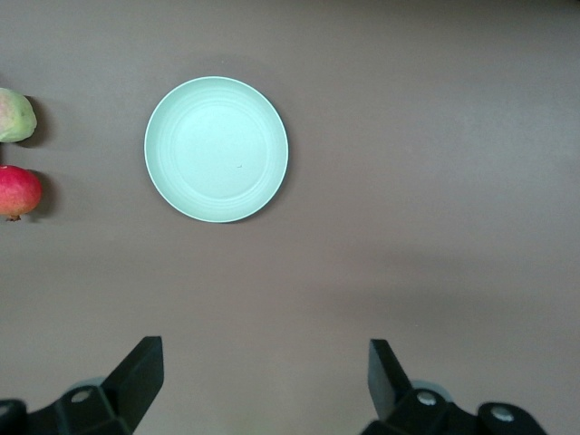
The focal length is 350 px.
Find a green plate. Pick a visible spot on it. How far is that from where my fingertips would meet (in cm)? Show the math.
Where the fingertips would meet: at (269, 346), depth ≈ 16.4 cm
Green plate: at (217, 148), depth ≈ 56.4 cm
Forward = object depth - fingertip depth = 56.4 - 16.4 = 40.0 cm
Right of the fingertips ≈ -11.0 cm
Down from the fingertips ≈ -17.4 cm
Straight-line distance = √(forward² + right² + down²) = √(40.0² + (-11.0)² + (-17.4)²) = 45.0 cm
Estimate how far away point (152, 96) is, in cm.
55.8
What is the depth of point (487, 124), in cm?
55.8
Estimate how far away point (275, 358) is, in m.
0.62
